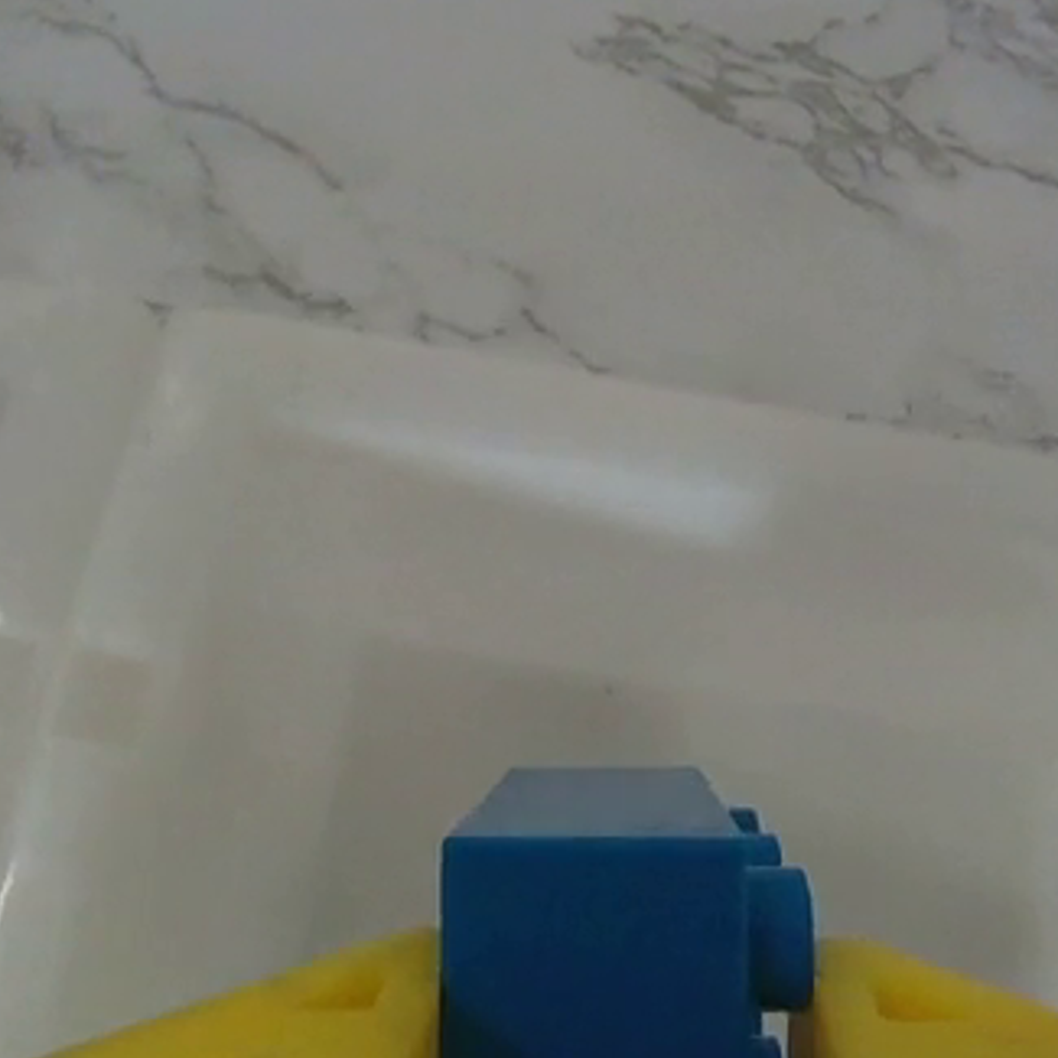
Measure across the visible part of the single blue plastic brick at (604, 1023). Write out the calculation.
True size ≈ 2.0 cm
Edges: (441, 1023), (763, 1023)
Apparent size = 763 - 441 = 322 px
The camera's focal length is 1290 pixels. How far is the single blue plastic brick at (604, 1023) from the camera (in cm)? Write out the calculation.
Distance = focal length * true size / apparent size = 1290 * 2.0 / 322 = 8.0 cm
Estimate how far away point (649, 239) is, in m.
0.208
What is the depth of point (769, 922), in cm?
8.4
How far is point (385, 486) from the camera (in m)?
0.115
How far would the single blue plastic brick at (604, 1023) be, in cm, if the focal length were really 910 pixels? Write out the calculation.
Distance = focal length * true size / apparent size = 910 * 2.0 / 322 = 5.7 cm
